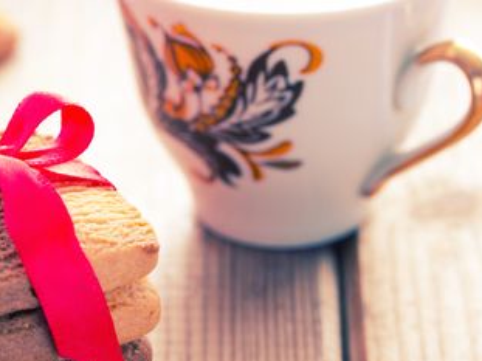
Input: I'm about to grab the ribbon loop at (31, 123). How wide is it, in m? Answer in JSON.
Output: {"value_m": 0.017}
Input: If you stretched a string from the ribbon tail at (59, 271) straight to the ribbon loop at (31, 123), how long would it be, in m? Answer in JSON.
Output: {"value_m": 0.037}
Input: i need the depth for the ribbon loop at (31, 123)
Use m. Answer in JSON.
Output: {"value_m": 0.313}
